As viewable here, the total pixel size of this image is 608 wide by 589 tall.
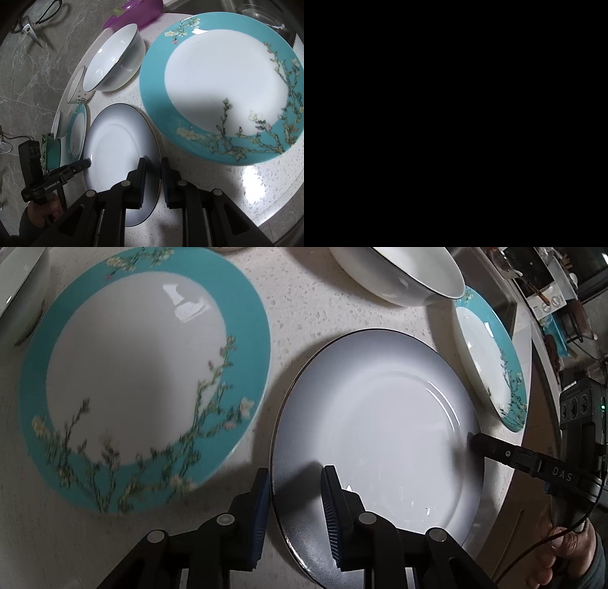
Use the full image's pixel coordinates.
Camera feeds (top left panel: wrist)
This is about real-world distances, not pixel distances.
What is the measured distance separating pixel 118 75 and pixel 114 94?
0.056m

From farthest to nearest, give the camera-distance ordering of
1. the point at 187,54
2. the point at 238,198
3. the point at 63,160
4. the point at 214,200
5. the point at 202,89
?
the point at 63,160, the point at 187,54, the point at 202,89, the point at 238,198, the point at 214,200

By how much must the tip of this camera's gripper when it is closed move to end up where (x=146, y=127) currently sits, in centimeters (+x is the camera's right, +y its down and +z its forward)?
(-0.7, -3.8, 0.6)

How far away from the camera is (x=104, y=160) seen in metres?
0.179

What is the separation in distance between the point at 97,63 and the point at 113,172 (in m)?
0.267

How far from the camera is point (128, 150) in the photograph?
0.500 ft

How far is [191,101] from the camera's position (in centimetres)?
12.5

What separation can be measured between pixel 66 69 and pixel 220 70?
536 mm

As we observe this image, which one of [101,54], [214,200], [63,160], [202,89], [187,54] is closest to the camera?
[214,200]

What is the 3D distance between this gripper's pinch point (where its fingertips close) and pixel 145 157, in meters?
0.009

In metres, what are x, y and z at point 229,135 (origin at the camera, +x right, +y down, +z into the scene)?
(0.076, 0.007, 0.094)

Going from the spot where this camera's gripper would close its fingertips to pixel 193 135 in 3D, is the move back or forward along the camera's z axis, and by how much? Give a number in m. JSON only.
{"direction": "back", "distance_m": 0.020}

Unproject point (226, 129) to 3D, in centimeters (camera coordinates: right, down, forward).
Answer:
(7.4, 0.1, 9.7)

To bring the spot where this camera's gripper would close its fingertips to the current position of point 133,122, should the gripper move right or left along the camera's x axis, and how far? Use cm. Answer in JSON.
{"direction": "left", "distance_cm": 2.4}

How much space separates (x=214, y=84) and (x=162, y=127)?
79mm

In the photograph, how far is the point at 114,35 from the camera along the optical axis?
22.8 centimetres

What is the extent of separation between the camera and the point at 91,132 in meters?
0.212

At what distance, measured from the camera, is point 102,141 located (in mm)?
191

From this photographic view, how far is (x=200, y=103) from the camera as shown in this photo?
0.118 metres

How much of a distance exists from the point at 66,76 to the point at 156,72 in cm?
45.7

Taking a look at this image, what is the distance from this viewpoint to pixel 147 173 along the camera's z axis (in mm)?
121

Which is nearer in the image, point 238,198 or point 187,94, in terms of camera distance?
point 238,198

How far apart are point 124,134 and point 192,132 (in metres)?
0.092

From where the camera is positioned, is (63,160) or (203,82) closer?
(203,82)

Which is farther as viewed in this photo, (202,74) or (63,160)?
(63,160)

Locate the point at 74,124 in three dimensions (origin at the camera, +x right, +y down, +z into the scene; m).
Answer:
(-0.276, -0.016, 0.352)

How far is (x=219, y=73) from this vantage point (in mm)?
110
